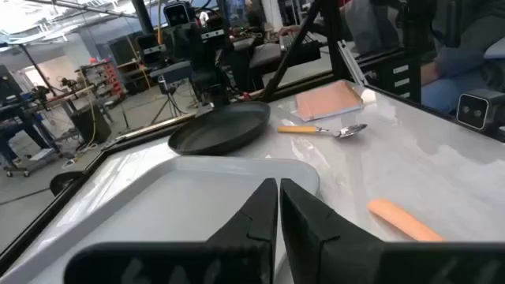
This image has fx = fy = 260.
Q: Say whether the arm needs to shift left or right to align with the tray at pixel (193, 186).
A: left
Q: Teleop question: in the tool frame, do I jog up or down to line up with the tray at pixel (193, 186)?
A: Down.
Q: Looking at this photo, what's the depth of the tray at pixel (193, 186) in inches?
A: Approximately 19.0 in.
